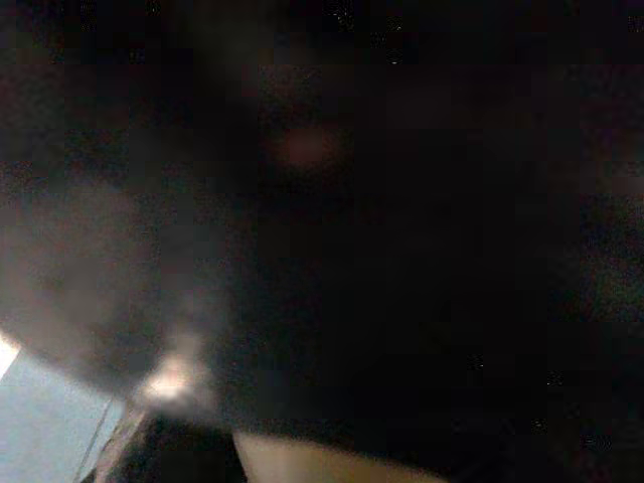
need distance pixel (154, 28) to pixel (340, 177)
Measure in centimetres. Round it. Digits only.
4
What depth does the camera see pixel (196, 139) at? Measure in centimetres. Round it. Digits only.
7
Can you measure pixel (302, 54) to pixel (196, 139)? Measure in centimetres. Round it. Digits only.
2
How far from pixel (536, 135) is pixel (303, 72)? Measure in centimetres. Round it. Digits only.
4
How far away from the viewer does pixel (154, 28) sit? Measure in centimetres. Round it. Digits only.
6
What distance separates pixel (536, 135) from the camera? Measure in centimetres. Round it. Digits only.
6
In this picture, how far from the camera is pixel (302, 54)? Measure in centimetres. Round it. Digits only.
6
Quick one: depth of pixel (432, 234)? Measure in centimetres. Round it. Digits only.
7
